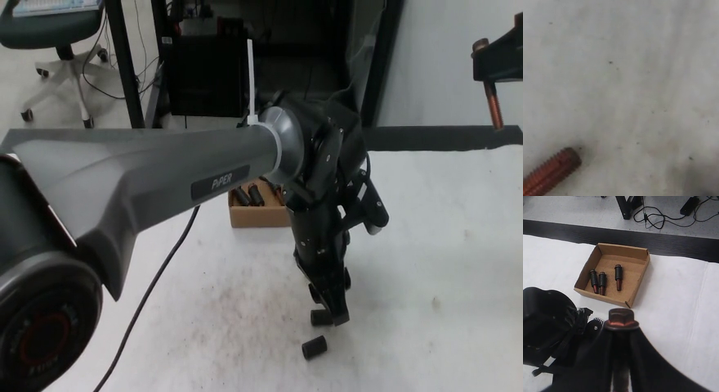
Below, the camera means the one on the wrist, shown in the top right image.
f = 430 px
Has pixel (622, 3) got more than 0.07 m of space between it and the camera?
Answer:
yes
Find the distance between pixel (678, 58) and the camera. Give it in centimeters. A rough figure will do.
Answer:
16 cm
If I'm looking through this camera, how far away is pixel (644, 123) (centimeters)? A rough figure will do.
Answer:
16 cm
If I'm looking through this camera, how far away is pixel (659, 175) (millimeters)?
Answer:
159 mm
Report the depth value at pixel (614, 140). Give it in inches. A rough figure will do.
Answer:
6 in
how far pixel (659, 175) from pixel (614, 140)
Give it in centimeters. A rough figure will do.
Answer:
2 cm
